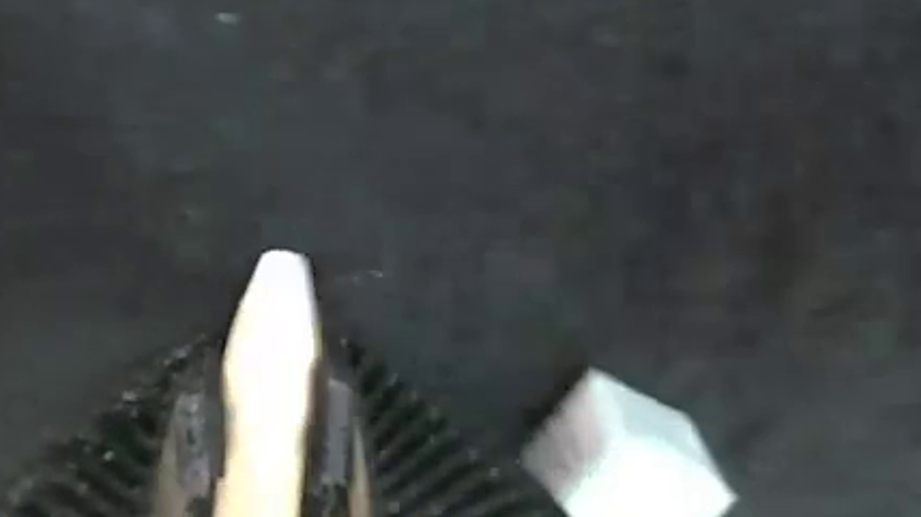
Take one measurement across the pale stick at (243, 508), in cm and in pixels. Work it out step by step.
Real span ≈ 1.1 cm
Edge pixels: (212, 506), (300, 514)
Span in pixels = √((300 - 212)² + (514 - 506)²) = 88 px
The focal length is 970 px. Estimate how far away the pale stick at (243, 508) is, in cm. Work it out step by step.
Distance = focal length × real span / span in pixels = 970 × 1.1 / 88 = 12.1 cm
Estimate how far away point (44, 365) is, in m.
0.124
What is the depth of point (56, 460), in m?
0.105
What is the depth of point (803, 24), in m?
0.103
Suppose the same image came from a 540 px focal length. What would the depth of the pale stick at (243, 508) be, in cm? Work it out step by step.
Distance = focal length × real span / span in pixels = 540 × 1.1 / 88 = 6.8 cm
